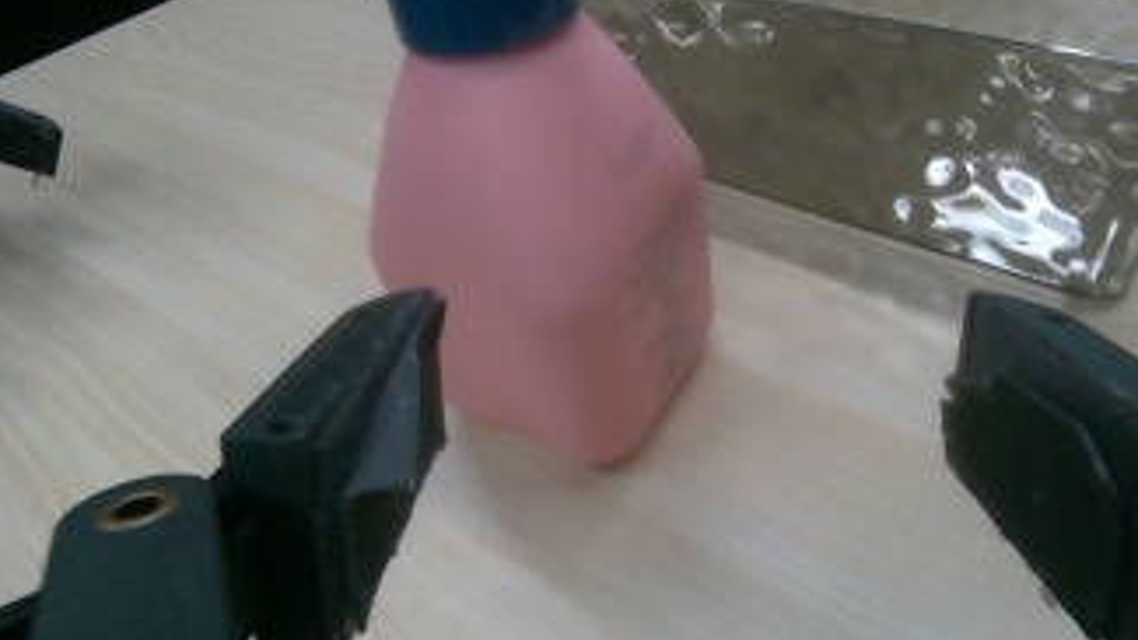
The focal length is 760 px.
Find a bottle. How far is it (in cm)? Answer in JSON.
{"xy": [540, 218], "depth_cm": 15.2}
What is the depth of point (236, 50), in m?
0.446
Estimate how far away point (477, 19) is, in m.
0.138
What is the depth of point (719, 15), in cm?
23.5
